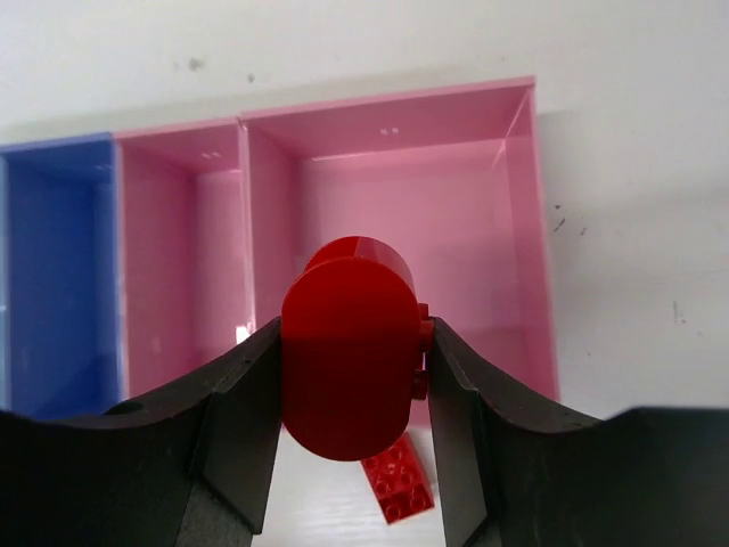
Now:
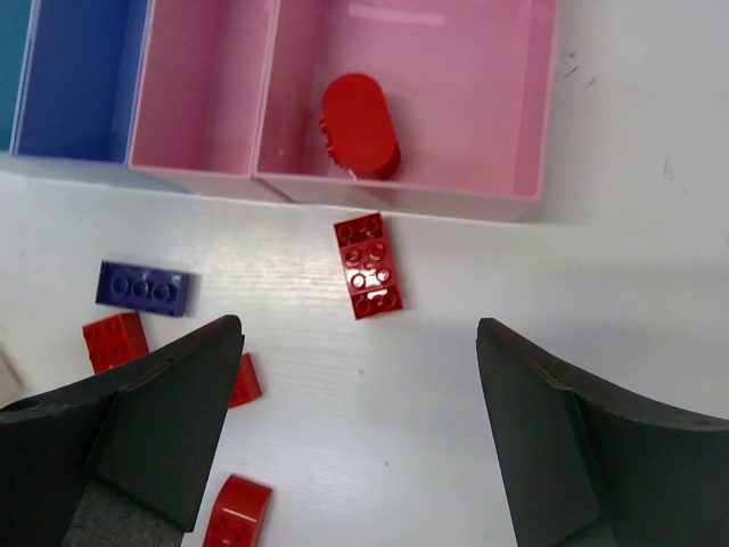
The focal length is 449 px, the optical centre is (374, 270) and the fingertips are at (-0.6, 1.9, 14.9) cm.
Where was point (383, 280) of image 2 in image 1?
[409, 482]
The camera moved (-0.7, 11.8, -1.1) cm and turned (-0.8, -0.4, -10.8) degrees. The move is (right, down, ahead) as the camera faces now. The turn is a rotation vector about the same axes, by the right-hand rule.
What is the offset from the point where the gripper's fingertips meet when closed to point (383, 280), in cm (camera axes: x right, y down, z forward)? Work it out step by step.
In image 1: (409, 482)
Lens distortion: small
With the camera's turn undone = (409, 482) rotated by (0.8, 0.4, 10.8) degrees = (372, 478)
Disparity in y = 478 - 280 = 198 px
Pixels from centre = 478 - 270 = 208 px
Depth = (focal length · move down - pixels from centre · move ahead) / disparity = (449 · 11.8 - 208 · (-1.1)) / 198 = (5298.2 - (-228.8)) / 198 = 5527 / 198 = 27.9 cm
Right of the camera = (x - centre x) · depth / focal length = (383 - 374) · 27.9 / 449 = 0.6 cm
Down from the camera = (y - centre y) · depth / focal length = (280 - 270) · 27.9 / 449 = 0.6 cm
From the fingertips = (right, down, depth) - fingertips = (0.6, 0.6, 27.9) - (-0.6, 1.9, 14.9) = (1.2, -1.3, 13.0) cm
Would the fingertips close on that exact spot? no
